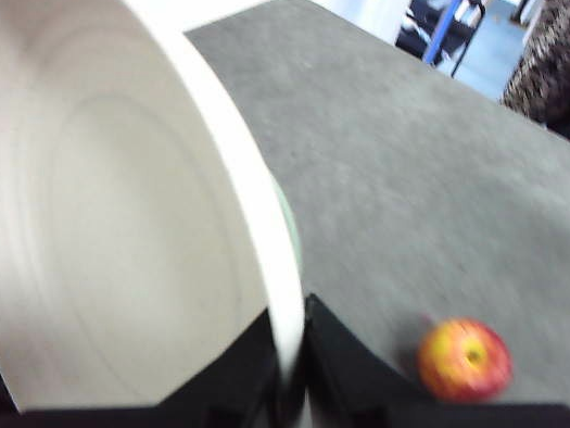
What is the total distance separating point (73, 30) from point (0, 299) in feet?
0.44

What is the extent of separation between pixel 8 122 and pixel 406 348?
0.39 metres

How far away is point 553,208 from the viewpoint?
0.64 meters

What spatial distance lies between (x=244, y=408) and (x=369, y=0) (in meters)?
1.27

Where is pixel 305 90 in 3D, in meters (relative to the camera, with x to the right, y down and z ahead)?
(0.031, -0.183, 0.728)

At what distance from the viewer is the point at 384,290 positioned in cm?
51.2

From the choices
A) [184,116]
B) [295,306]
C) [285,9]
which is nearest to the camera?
[295,306]

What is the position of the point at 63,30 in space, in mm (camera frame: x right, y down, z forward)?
(-75, -62, 170)

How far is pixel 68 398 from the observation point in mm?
219

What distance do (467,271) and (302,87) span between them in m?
0.36

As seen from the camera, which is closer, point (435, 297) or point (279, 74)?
point (435, 297)

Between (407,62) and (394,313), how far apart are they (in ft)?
1.65

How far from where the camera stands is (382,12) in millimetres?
1305

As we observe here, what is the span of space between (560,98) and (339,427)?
5.089ft

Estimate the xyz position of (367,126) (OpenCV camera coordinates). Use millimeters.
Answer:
(117, -124, 695)

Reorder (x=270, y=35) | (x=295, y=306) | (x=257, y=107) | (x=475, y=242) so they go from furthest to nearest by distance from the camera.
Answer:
(x=270, y=35)
(x=257, y=107)
(x=475, y=242)
(x=295, y=306)

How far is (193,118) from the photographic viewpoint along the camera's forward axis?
0.15 m

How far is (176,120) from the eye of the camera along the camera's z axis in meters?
0.16

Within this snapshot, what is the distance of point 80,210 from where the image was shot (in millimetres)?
208

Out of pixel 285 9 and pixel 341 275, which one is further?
pixel 285 9

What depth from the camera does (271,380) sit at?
0.09 meters

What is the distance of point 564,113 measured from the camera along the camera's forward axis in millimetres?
1394

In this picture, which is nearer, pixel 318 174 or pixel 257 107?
pixel 318 174
